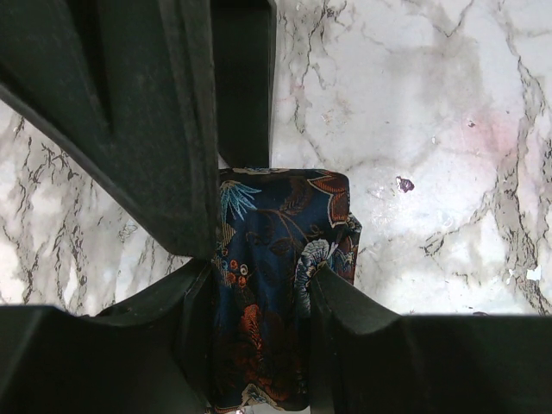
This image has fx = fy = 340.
[INFO] further back: pixel (406, 124) or pixel (41, 77): pixel (406, 124)
[INFO] camera depth of pixel (297, 331): 98 millimeters
[INFO] measured distance pixel (297, 331) to pixel (486, 37): 191 millimeters
[INFO] distance from camera to pixel (486, 37): 184 millimeters
[INFO] distance camera to pixel (523, 235): 167 millimeters
